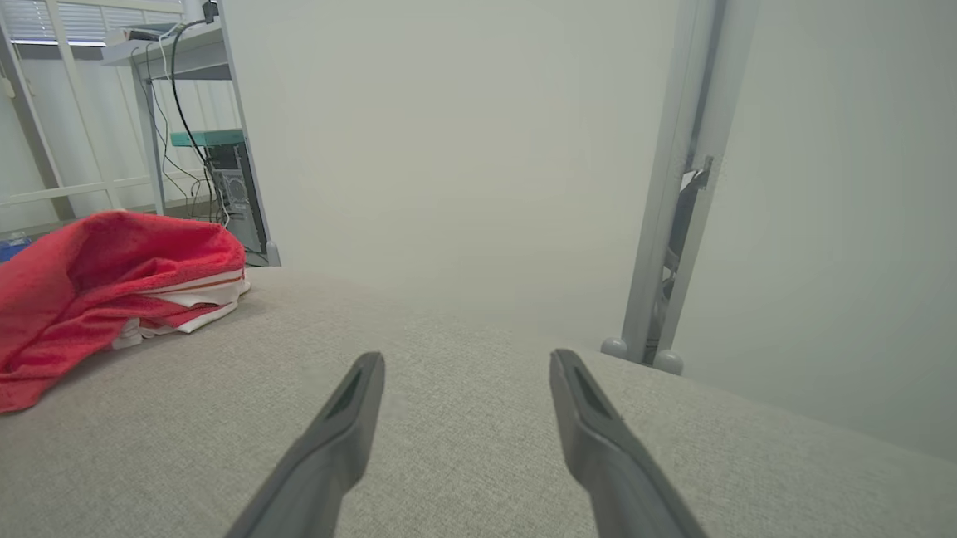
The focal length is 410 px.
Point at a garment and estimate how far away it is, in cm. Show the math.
Position in the image: (80, 286)
Endpoints: (41, 238), (95, 353)
Apparent size = √((95 − 41)² + (353 − 238)²) = 127 px
Physical size ≈ 9.2 cm
Depth = focal length × physical size ÷ apparent size = 410 × 9.2 ÷ 127 = 29.7 cm
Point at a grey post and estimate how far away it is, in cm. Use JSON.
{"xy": [657, 203], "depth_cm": 51.4}
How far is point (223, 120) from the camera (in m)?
2.386
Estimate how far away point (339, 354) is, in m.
0.324
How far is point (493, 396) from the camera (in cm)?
27.5
